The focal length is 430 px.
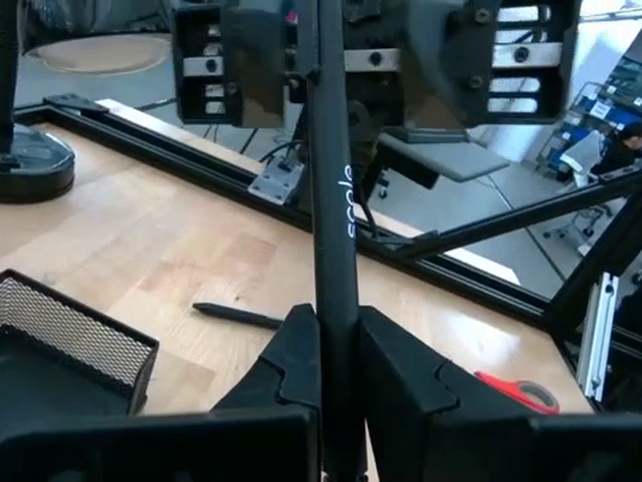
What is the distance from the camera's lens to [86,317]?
9.46 inches

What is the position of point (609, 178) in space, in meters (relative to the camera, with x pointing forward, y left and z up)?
(0.489, -0.316, 0.068)

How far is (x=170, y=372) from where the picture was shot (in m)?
0.289

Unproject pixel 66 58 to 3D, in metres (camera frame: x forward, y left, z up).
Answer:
(0.296, 0.180, 0.129)

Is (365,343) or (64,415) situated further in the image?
(64,415)

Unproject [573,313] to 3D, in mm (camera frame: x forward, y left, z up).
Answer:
(557, -316, -92)

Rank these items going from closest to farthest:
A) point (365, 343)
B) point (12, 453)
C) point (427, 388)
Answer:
point (12, 453) → point (427, 388) → point (365, 343)

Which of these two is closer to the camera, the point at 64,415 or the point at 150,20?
the point at 64,415

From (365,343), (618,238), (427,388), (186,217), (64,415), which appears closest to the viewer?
(427,388)

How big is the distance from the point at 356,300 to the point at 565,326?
56.4 centimetres

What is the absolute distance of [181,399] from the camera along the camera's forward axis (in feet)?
0.901

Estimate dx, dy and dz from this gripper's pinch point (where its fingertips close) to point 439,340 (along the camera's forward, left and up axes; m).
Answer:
(0.348, -0.118, -0.084)

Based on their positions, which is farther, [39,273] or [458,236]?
[458,236]

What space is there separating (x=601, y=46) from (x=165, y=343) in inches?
200.21

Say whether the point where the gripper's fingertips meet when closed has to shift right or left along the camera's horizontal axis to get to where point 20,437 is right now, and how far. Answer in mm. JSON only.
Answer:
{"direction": "left", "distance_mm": 29}

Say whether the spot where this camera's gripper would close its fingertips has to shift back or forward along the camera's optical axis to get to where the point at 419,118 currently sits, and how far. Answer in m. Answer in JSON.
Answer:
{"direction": "forward", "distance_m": 0.074}

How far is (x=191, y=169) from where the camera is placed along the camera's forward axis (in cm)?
55.1

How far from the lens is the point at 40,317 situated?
9.83 inches

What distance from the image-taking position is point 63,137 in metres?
0.520

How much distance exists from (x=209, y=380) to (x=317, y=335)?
0.779 ft

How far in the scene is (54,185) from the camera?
0.402 metres

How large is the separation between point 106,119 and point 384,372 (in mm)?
622

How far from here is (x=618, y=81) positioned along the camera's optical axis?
13.678 ft

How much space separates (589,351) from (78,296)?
0.533 meters

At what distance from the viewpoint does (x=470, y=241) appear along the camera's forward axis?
0.536 metres

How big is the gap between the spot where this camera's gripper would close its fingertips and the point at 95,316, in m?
0.188

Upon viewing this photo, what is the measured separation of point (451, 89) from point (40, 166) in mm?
385
